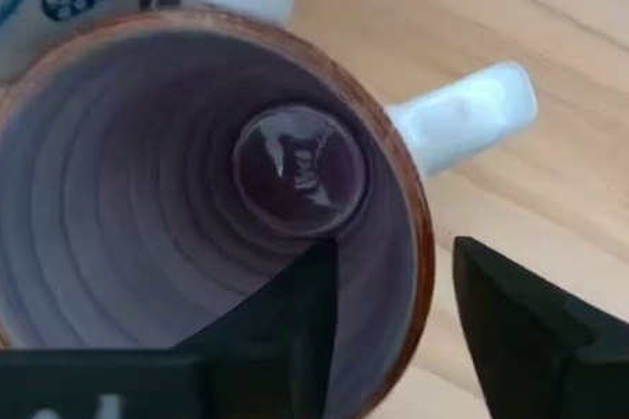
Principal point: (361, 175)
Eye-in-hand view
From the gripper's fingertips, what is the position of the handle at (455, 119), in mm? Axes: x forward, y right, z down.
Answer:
(-13, 11, -30)
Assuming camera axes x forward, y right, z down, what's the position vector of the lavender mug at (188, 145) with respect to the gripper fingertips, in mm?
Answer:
(33, -63, -28)
